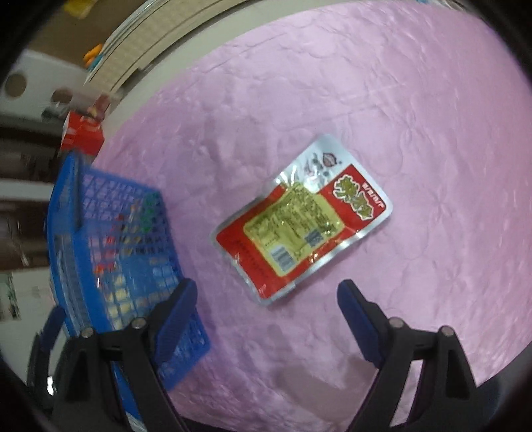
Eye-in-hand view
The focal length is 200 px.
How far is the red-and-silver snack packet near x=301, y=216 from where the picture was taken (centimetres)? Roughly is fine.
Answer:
16 cm
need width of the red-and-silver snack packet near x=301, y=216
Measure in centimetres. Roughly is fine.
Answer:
8 cm
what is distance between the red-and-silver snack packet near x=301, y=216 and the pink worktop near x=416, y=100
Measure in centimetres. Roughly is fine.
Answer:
16 cm
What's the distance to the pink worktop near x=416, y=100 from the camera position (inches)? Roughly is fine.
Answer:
5 in
